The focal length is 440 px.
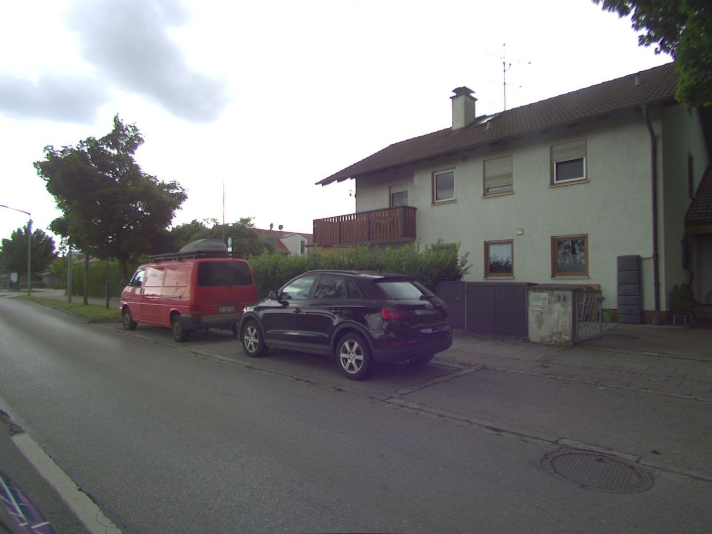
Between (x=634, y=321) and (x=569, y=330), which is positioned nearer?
(x=569, y=330)

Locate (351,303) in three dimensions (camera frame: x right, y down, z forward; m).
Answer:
(-0.07, 0.51, 6.40)

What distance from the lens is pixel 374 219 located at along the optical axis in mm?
17882

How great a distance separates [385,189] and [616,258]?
9.79 m

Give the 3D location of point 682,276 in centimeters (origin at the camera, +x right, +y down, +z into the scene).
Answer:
(954, 27, 1297)

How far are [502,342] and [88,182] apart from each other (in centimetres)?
1331

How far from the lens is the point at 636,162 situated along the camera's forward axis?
1213 cm

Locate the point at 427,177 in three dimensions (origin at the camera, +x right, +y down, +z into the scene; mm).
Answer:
(2766, -3357, 17078)

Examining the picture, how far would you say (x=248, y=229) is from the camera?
31.8m

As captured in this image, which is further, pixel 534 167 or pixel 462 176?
pixel 462 176

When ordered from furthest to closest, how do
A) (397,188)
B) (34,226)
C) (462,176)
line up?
1. (34,226)
2. (397,188)
3. (462,176)

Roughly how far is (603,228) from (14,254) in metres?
51.6

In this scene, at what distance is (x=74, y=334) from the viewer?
12.3m

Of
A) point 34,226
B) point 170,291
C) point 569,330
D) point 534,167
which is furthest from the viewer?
point 34,226

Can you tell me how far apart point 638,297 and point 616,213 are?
2.38 m

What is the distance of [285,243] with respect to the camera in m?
75.3

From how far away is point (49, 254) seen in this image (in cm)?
4618

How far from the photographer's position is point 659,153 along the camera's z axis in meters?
11.8

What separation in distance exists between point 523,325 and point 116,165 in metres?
14.5

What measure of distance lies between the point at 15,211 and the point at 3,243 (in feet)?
47.7

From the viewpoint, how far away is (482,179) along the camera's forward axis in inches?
608

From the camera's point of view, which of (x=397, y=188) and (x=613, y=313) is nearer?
(x=613, y=313)

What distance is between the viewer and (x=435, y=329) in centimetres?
651
